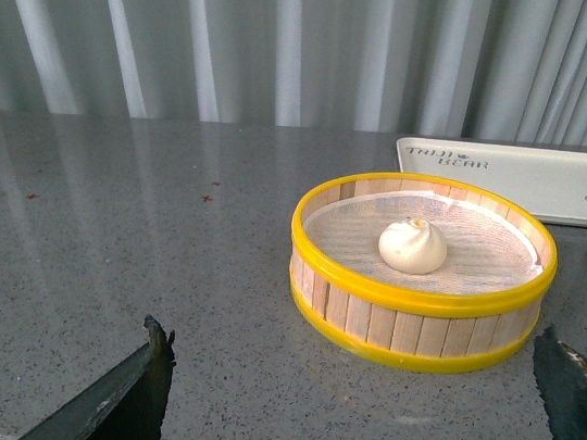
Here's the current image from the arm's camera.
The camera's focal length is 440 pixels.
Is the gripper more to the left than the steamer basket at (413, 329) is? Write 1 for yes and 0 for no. 1
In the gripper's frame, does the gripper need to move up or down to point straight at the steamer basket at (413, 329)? Down.
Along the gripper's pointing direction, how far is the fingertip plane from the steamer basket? 15.2 centimetres.
